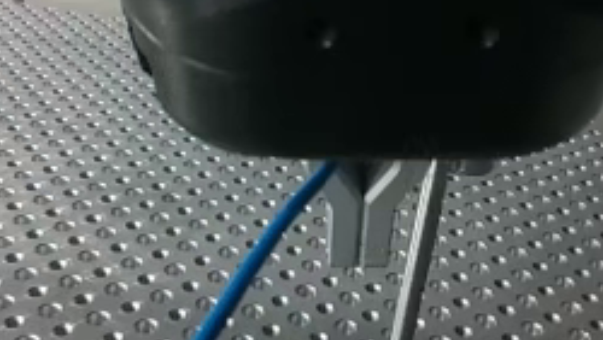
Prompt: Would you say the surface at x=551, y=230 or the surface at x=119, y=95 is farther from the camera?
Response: the surface at x=119, y=95

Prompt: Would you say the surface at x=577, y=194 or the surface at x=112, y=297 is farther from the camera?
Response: the surface at x=577, y=194

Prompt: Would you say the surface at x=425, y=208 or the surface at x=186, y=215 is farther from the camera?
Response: the surface at x=186, y=215

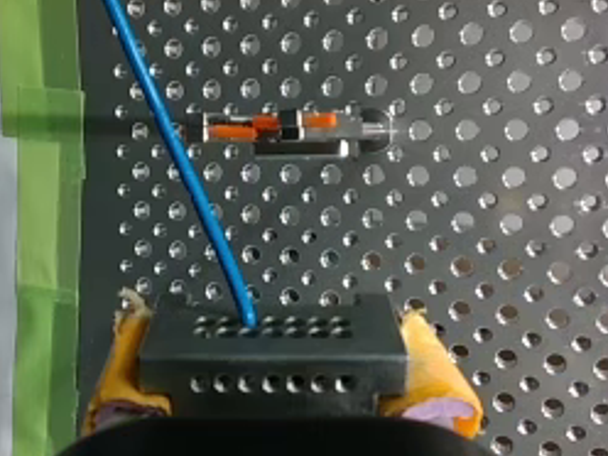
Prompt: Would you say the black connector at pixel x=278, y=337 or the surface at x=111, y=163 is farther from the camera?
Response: the surface at x=111, y=163

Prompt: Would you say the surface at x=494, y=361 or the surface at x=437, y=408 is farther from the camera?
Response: the surface at x=494, y=361

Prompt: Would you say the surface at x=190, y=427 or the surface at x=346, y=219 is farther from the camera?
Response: the surface at x=346, y=219

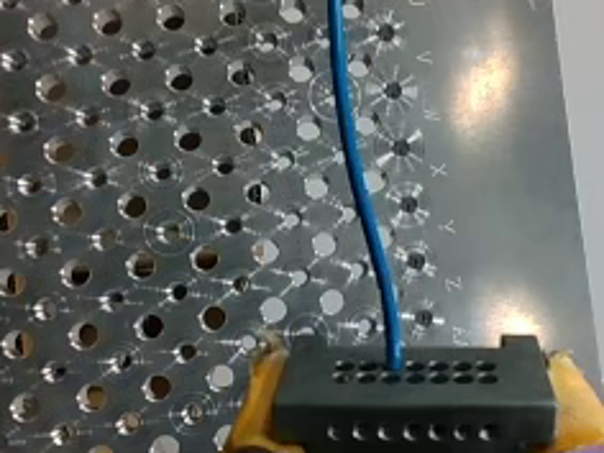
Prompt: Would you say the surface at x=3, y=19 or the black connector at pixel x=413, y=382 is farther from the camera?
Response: the surface at x=3, y=19

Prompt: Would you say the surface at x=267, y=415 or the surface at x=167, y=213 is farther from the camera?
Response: the surface at x=167, y=213

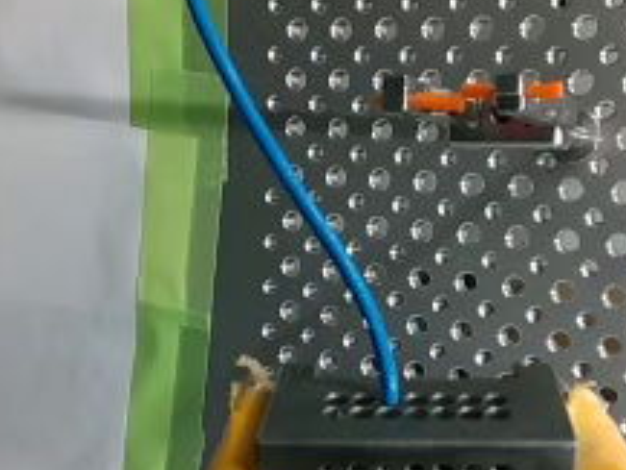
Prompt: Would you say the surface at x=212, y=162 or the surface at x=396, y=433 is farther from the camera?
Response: the surface at x=212, y=162

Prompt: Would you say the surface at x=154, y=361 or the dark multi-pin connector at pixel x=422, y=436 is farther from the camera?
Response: the surface at x=154, y=361

